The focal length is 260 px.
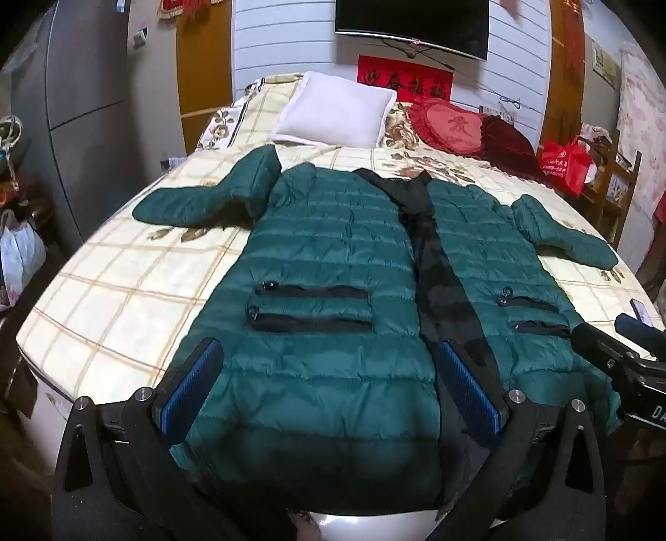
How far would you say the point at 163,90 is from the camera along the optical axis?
98.2 cm

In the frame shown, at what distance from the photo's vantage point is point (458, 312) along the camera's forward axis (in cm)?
23.0

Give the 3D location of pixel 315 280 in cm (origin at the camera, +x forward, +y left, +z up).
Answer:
(26.4, 1.5, -0.9)

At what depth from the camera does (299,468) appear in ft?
0.40

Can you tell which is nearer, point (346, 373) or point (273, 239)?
point (346, 373)

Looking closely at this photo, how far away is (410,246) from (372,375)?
0.20 m

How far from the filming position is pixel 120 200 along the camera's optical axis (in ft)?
3.55

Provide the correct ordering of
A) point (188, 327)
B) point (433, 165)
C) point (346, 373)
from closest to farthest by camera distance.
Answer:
point (346, 373), point (188, 327), point (433, 165)

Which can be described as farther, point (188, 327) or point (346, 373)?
point (188, 327)

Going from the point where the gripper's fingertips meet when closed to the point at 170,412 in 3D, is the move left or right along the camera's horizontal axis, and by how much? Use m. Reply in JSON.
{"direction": "left", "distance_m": 0.049}

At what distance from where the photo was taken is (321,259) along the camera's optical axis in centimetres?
29.1

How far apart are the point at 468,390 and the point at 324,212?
338 mm

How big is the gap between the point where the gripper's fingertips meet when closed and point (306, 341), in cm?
7.4

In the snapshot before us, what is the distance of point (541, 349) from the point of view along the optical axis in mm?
178

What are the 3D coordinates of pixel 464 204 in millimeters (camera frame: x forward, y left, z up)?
(431, -258, 129)

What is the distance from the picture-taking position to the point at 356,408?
5.94 inches

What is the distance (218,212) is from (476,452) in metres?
0.43

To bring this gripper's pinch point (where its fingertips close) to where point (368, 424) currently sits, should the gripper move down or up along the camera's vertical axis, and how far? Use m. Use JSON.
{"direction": "down", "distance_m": 0.062}

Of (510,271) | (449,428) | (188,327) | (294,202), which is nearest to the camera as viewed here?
(449,428)

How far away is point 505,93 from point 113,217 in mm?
1794

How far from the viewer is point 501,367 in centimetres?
17.1

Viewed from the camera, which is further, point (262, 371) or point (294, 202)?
point (294, 202)

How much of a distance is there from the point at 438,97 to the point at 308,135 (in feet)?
2.62

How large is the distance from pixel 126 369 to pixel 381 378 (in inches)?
9.93

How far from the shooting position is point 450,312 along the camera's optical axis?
232 mm

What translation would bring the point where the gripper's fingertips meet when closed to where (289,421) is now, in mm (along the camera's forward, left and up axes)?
(15, 26, -63)

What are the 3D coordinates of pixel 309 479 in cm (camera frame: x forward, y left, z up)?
(11.5, 1.2, -12.3)
